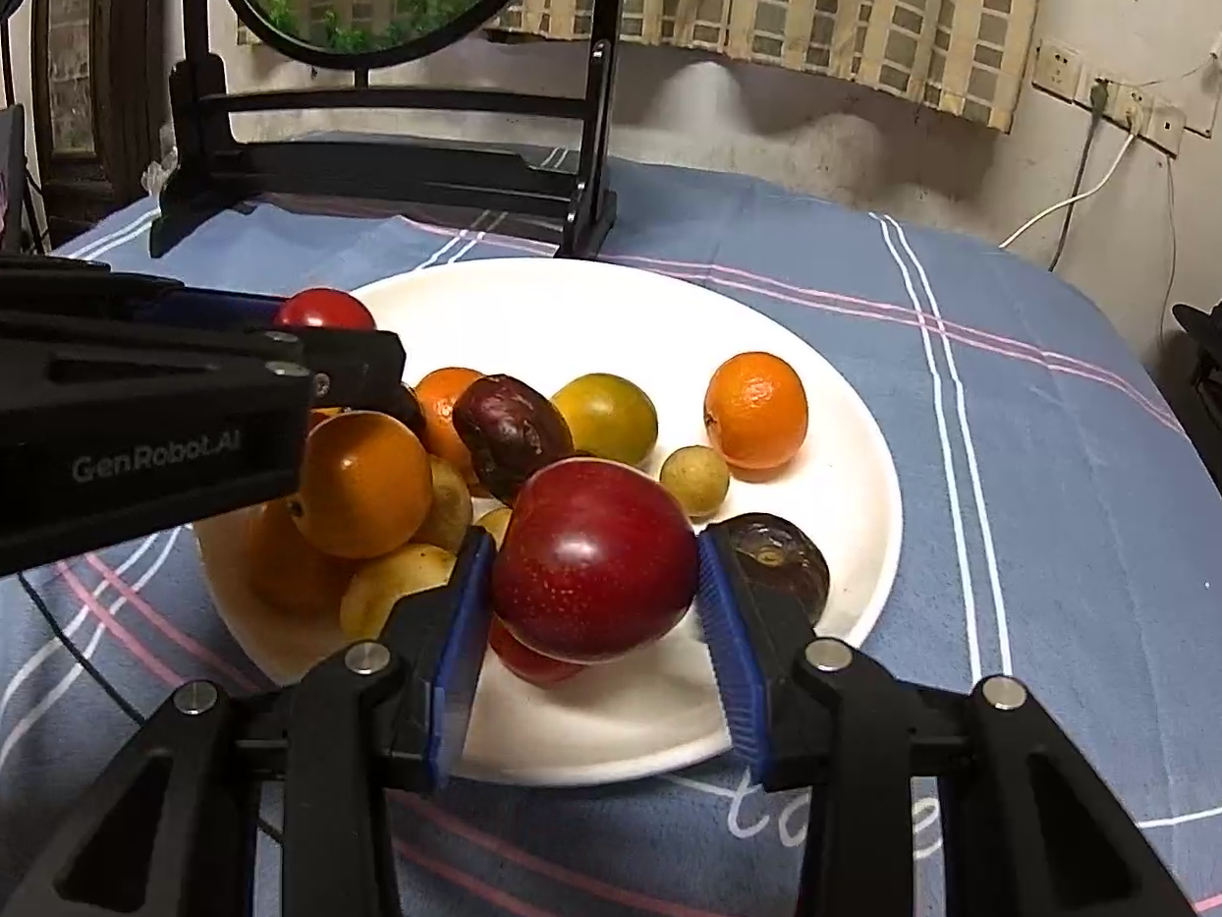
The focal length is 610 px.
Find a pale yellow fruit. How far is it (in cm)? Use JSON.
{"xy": [419, 565], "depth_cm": 14.6}
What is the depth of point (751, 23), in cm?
74.3
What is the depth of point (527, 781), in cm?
11.2
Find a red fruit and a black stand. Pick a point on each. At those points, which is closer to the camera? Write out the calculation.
Red fruit: at (594, 570), depth ≈ 10.3 cm
Black stand: at (223, 171), depth ≈ 42.0 cm
Depths: 10.3 < 42.0
Closer to the camera: red fruit
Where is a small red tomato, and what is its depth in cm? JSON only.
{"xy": [321, 309], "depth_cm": 14.3}
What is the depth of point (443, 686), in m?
0.074
